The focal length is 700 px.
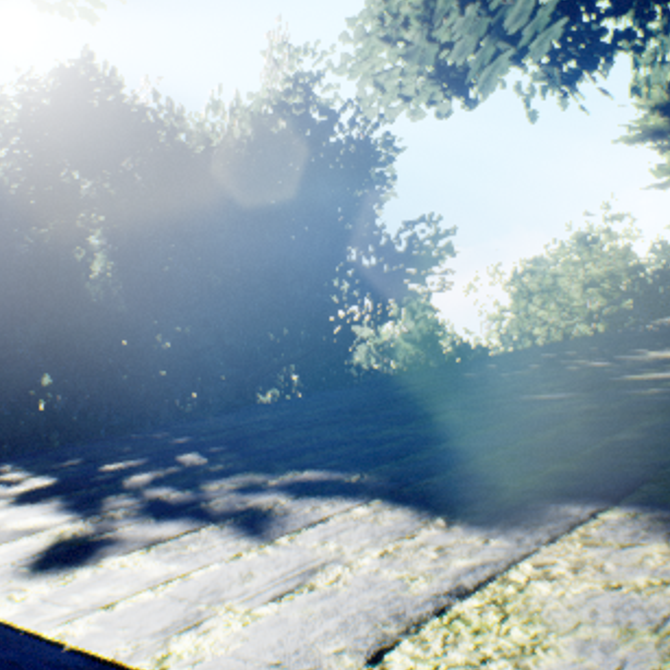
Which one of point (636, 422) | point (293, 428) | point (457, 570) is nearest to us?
point (457, 570)

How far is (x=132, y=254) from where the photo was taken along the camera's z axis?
22.4 m

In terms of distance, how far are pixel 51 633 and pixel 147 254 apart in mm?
21351

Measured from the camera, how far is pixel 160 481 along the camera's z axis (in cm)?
337

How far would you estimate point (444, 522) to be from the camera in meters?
1.89

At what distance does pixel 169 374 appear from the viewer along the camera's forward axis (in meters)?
23.9

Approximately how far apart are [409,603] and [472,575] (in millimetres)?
164

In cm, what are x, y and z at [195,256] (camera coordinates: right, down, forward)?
(-489, -286, 2428)

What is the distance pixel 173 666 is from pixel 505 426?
7.80 ft

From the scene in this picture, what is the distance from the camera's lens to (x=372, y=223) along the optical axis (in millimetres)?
23025

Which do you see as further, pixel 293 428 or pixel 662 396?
pixel 293 428

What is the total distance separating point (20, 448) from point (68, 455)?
1753cm

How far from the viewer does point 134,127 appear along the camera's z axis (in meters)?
20.8

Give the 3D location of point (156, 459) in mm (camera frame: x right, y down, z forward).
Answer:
(-1042, 679, 4270)

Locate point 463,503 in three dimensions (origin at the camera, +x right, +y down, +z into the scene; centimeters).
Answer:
(35, 44, 206)

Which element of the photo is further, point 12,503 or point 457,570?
point 12,503

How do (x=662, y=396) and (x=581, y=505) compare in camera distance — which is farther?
(x=662, y=396)

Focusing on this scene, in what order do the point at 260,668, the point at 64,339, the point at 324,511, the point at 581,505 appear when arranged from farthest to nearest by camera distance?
the point at 64,339 → the point at 324,511 → the point at 581,505 → the point at 260,668

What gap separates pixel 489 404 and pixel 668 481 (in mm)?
2463

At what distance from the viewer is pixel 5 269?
65.7ft

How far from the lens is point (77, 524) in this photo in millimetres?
2628

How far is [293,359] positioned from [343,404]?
19.9 metres

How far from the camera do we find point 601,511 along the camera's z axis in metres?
1.77
